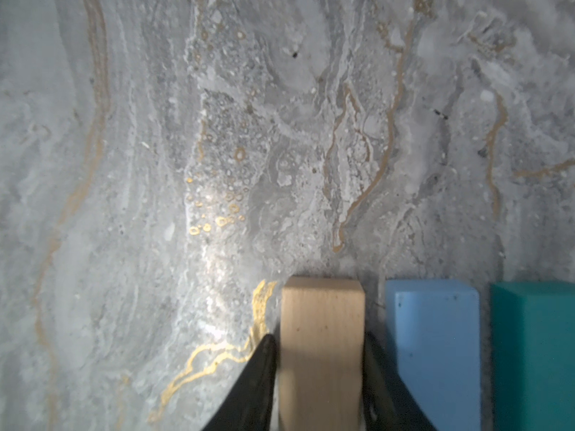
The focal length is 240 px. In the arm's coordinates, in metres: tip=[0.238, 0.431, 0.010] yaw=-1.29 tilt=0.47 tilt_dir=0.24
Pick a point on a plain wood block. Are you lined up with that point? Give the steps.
Plain wood block: pixel (322, 310)
Spot straight below the gripper: (320, 348)
Gap right in the image ≈ 0.001 m
Gap up in the image ≈ 0.021 m
Image right, in the arm's axes = (cos(yaw), sin(yaw)) = (cos(-1.29), sin(-1.29)) = (0.277, -0.961)
Image up, in the arm's axes = (-sin(yaw), cos(yaw)) = (0.961, 0.277)
Move = gap right × image right + gap up × image up = 0.001 × (0.277, -0.961) + 0.021 × (0.961, 0.277) = (0.020, 0.005) m
Goal = tip + move = (0.238, 0.431) + (0.020, 0.005) = (0.258, 0.436) m
Distance to move = √(0.020² + 0.005²) = 0.021 m
Lined up (within 0.02 m)? 0.021 ≥ 0.02, so no
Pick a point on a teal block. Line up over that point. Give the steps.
Teal block: pixel (544, 343)
Spot straight below the gripper: (320, 348)
Gap right in the image ≈ 0.075 m
Gap up in the image ≈ 0.011 m
Image right, in the arm's axes = (cos(yaw), sin(yaw)) = (cos(-1.29), sin(-1.29)) = (0.277, -0.961)
Image up, in the arm's axes = (-sin(yaw), cos(yaw)) = (0.961, 0.277)
Move = gap right × image right + gap up × image up = 0.075 × (0.277, -0.961) + 0.011 × (0.961, 0.277) = (0.031, -0.069) m
Goal = tip + move = (0.238, 0.431) + (0.031, -0.069) = (0.269, 0.362) m
Distance to move = √(0.031² + (-0.069)²) = 0.076 m
Lined up already (within 0.02 m)? 0.076 ≥ 0.02, so no
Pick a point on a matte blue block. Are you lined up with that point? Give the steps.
Matte blue block: pixel (432, 336)
Spot straight below the gripper: (320, 348)
Gap right in the image ≈ 0.038 m
Gap up in the image ≈ 0.012 m
Image right, in the arm's axes = (cos(yaw), sin(yaw)) = (cos(-1.29), sin(-1.29)) = (0.277, -0.961)
Image up, in the arm's axes = (-sin(yaw), cos(yaw)) = (0.961, 0.277)
Move = gap right × image right + gap up × image up = 0.038 × (0.277, -0.961) + 0.012 × (0.961, 0.277) = (0.022, -0.033) m
Goal = tip + move = (0.238, 0.431) + (0.022, -0.033) = (0.260, 0.398) m
Distance to move = √(0.022² + (-0.033)²) = 0.040 m
Lined up (within 0.02 m)? 0.040 ≥ 0.02, so no
